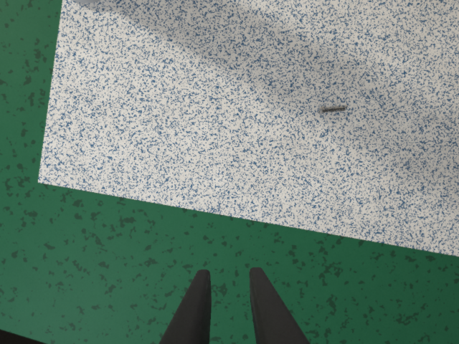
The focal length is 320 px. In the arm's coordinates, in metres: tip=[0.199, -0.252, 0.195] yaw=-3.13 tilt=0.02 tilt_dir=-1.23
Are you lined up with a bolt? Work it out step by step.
Bolt: pixel (330, 110)
Going straight down, the gripper lands at: (228, 197)
Gap right in the picture ≈ 0.122 m
Gap up in the picture ≈ 0.097 m
Picture right, in the arm's axes = (cos(yaw), sin(yaw)) = (cos(-3.13), sin(-3.13)) = (-1.000, -0.012)
Picture up, in the arm's axes = (-sin(yaw), cos(yaw)) = (0.012, -1.000)
Move = gap right * picture right + gap up * picture up = 0.122 * (-1.000, -0.012) + 0.097 * (0.012, -1.000) = (-0.121, -0.098) m
Target = tip + move = (0.199, -0.252) + (-0.121, -0.098) = (0.078, -0.350) m
Distance to move = sqrt((-0.121)^2 + (-0.098)^2) = 0.156 m
Lined up (within 0.02 m)? 0.156 >= 0.02, so no
